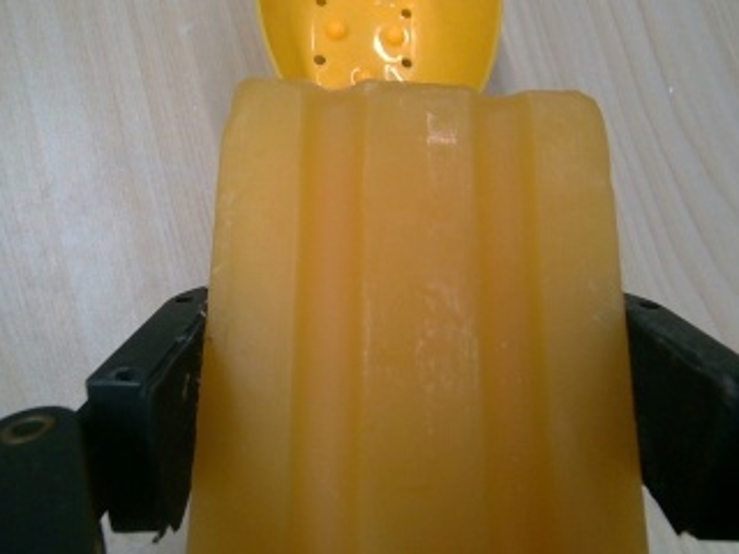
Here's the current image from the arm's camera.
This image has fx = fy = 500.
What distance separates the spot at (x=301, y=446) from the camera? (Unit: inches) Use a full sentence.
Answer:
The picture puts the spot at (x=301, y=446) at a depth of 2.9 in.
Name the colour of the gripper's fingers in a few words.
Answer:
Black
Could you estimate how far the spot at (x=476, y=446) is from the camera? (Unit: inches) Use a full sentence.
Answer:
Looking through the camera, the spot at (x=476, y=446) is about 2.9 in away.
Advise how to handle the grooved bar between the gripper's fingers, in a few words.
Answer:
Grip firmly but without denting it
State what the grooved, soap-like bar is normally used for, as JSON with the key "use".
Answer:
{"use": "washing"}
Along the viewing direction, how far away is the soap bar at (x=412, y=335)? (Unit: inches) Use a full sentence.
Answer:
Looking through the camera, the soap bar at (x=412, y=335) is about 3.0 in away.
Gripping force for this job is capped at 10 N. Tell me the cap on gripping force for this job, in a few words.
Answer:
10 N
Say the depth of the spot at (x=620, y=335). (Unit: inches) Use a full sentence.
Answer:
The picture puts the spot at (x=620, y=335) at a depth of 3.2 in.
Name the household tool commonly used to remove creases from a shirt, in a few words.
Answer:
A clothes iron
